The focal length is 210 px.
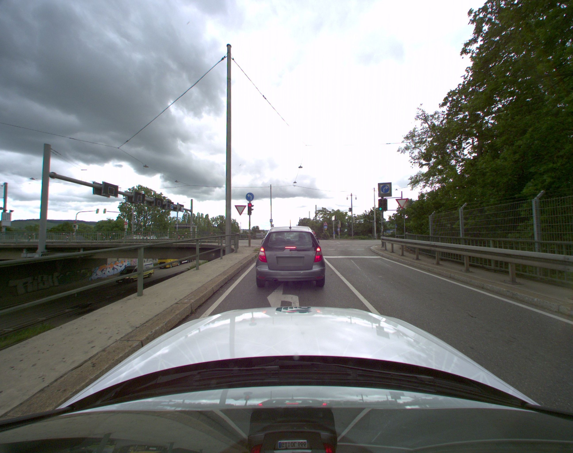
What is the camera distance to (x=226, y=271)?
6563mm

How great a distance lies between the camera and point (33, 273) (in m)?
28.1

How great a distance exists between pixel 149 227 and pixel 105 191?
58383 mm

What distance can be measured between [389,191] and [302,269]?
41.1 feet

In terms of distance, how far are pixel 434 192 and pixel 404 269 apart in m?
12.4

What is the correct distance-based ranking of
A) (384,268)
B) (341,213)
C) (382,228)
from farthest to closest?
1. (341,213)
2. (382,228)
3. (384,268)

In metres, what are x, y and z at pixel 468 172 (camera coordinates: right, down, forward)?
(8.36, -2.43, 10.05)

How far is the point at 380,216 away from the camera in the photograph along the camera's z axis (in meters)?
48.5

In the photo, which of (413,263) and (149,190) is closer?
(413,263)

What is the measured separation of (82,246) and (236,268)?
57.4 feet

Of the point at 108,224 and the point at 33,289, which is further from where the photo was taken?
the point at 108,224

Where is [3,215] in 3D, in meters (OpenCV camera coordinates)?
(-51.32, -1.79, 38.37)

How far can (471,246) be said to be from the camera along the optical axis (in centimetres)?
624

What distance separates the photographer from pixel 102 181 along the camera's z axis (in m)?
21.5

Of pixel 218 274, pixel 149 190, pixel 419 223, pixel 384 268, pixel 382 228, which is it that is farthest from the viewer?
pixel 149 190

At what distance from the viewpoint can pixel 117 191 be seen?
76.3ft

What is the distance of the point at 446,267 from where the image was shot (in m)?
7.16

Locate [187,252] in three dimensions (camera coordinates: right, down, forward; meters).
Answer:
(-8.79, 2.33, 18.33)

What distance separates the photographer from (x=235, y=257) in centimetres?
979

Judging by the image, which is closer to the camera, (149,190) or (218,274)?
(218,274)

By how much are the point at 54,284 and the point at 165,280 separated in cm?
1414

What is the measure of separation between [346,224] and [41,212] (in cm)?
4926

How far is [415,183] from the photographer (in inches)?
767
